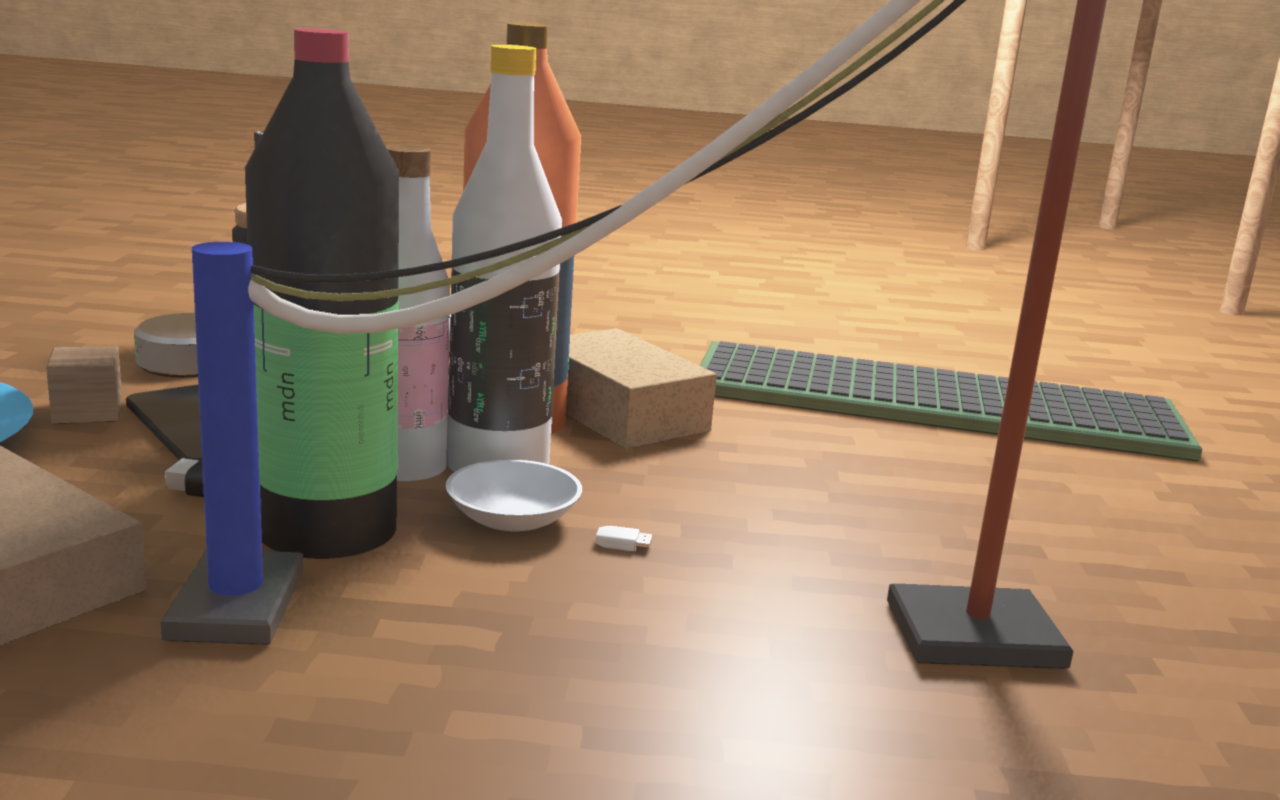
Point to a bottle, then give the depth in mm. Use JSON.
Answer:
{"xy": [317, 376], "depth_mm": 724}

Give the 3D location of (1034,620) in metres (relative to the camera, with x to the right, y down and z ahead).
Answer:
(0.231, 0.129, 0.725)

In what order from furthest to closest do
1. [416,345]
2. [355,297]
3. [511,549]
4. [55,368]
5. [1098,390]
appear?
[1098,390]
[55,368]
[416,345]
[511,549]
[355,297]

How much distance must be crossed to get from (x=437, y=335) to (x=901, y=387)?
456 mm

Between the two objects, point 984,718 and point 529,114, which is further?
point 529,114

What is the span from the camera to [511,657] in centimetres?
67.4

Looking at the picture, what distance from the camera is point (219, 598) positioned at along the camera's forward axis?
681 mm

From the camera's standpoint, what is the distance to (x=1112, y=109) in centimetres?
318.6

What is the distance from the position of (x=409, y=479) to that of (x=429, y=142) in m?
1.628

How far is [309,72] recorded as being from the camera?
69.4 cm

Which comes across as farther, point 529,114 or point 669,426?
point 669,426

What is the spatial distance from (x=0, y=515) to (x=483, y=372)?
0.314m

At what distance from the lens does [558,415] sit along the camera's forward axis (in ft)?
3.256

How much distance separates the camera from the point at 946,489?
0.942 meters

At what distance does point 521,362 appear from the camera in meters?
0.866

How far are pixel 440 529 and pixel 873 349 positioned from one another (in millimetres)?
614

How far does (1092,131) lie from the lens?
10.523 ft

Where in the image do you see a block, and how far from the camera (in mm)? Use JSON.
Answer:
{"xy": [84, 384], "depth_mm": 931}

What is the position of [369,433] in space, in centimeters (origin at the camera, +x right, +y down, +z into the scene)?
(-16.4, 2.0, 75.2)
